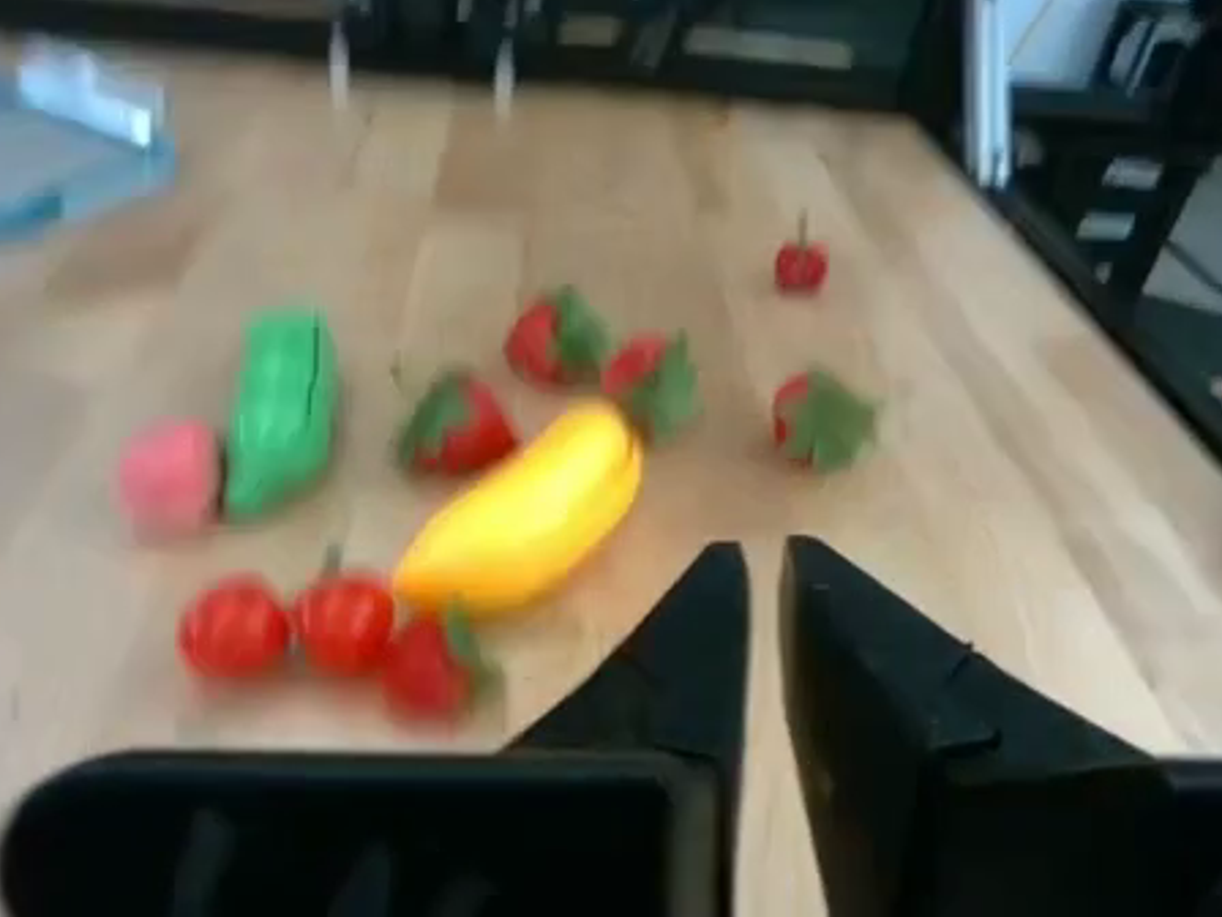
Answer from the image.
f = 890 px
Question: If the strawberry at (827, 421) stays put and the pink ball is nudged so they touch, which way is the pink ball nudged, right or left, as the camera sees it?
Answer: right

Question: If you stood in front of the camera looking at it, would the strawberry at (827, 421) be on your left?
Answer: yes

Question: Which way should I slide the crop box to centre the pink ball, right or left?
Answer: left

